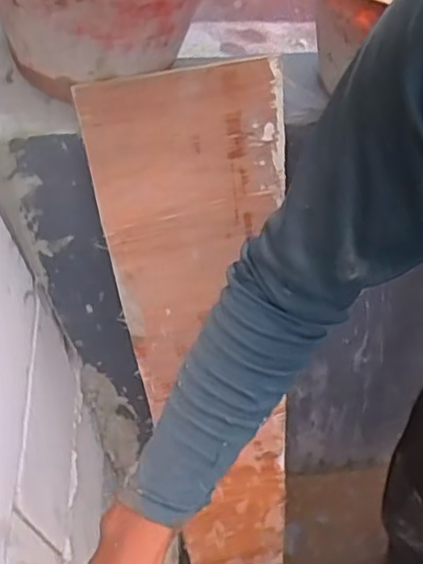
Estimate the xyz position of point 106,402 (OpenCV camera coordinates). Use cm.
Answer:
(-16.7, 19.3, 101.6)

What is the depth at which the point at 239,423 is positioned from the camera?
466 mm

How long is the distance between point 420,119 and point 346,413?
93.7cm

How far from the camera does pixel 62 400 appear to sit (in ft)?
2.741

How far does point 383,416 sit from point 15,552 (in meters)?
0.790

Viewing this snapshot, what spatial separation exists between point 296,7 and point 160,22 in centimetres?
37.5

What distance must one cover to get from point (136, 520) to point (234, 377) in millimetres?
122

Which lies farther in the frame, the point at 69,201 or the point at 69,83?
the point at 69,201

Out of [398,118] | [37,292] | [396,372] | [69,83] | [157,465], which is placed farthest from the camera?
[396,372]

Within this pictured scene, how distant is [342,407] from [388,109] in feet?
2.968

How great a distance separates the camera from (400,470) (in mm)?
820

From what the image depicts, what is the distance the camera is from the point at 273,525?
93.5cm

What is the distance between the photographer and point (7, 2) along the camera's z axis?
525 mm

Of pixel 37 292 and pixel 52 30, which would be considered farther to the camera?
pixel 37 292

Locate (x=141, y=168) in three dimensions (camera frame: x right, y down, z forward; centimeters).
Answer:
(-6.7, -11.0, 61.1)

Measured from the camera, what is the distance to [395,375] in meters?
1.070

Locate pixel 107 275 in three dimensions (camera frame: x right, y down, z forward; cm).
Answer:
(-12.8, -0.8, 78.2)

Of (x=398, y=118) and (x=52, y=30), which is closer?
(x=398, y=118)

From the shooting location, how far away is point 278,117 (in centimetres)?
60.4

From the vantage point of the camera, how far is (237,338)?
0.459m

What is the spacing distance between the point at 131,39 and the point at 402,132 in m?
0.309

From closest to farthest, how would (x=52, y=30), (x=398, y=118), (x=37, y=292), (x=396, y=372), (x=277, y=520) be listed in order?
1. (x=398, y=118)
2. (x=52, y=30)
3. (x=37, y=292)
4. (x=277, y=520)
5. (x=396, y=372)

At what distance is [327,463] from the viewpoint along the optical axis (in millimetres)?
1363
